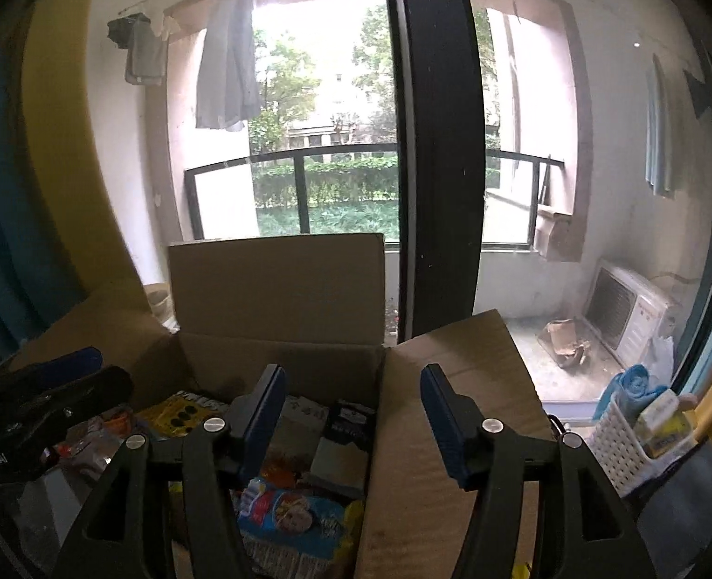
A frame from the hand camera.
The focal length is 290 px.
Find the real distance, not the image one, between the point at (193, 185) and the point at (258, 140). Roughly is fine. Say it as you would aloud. fifty-two centimetres
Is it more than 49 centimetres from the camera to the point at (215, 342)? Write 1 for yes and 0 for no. 0
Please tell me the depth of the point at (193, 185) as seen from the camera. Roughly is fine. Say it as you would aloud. one hundred fifty-seven centimetres
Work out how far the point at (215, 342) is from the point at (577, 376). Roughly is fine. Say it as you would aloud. one hundred seventy-one centimetres
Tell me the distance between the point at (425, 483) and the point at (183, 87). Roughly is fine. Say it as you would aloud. two hundred five centimetres
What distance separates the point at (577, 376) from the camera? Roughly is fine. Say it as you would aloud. one hundred nineteen centimetres
